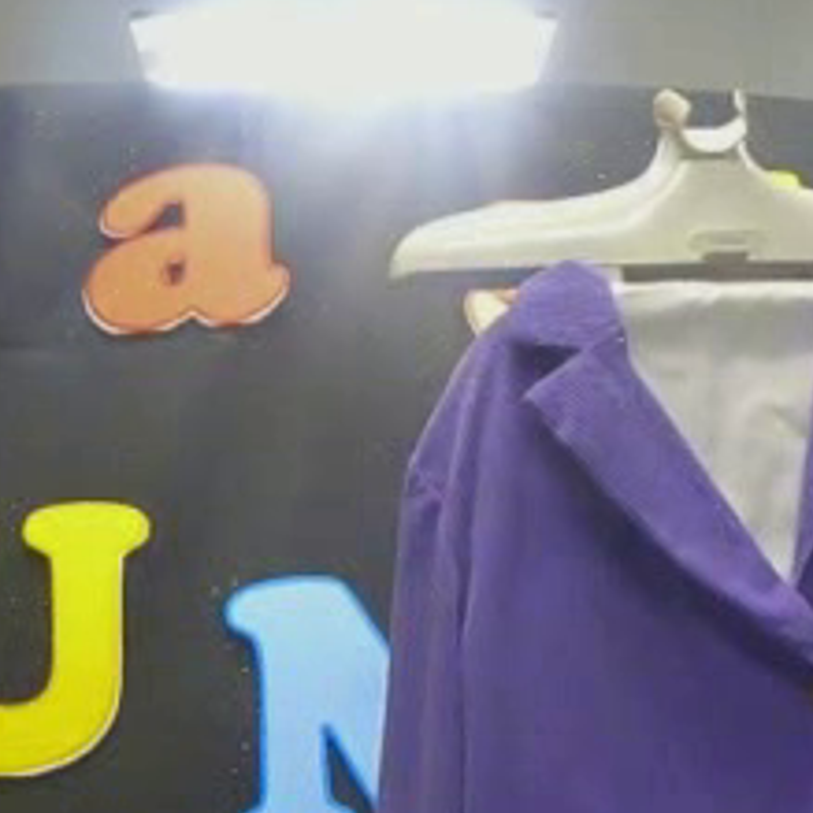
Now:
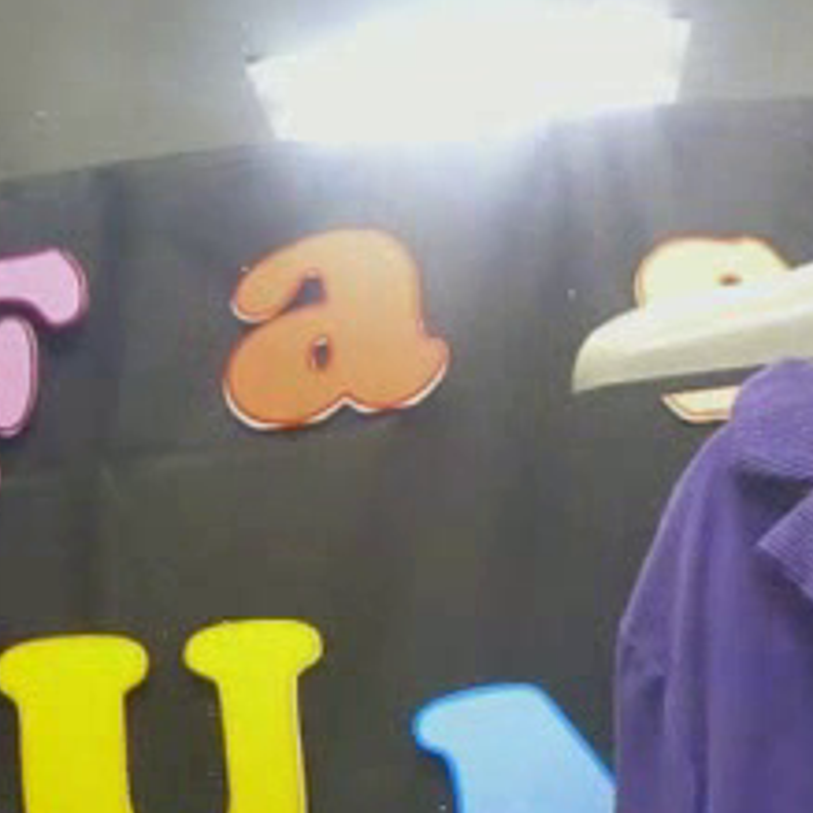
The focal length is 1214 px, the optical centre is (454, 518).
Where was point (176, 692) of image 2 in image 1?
[11, 565]
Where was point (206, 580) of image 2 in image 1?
[48, 465]
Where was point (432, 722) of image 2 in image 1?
[243, 605]
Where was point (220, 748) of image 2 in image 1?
[47, 619]
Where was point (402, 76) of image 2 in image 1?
[280, 39]
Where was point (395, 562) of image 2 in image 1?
[223, 460]
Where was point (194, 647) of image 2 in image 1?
[32, 524]
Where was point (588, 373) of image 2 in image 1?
[402, 263]
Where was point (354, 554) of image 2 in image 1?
[187, 451]
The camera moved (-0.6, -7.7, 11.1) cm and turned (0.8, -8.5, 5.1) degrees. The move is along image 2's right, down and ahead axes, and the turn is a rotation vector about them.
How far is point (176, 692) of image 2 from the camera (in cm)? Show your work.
In image 1: (11, 565)
Lens distortion: too large to triangulate
Estimated depth ≈ 102.7 cm
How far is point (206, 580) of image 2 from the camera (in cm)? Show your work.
In image 1: (48, 465)
Lens distortion: too large to triangulate
Estimated depth ≈ 106.5 cm
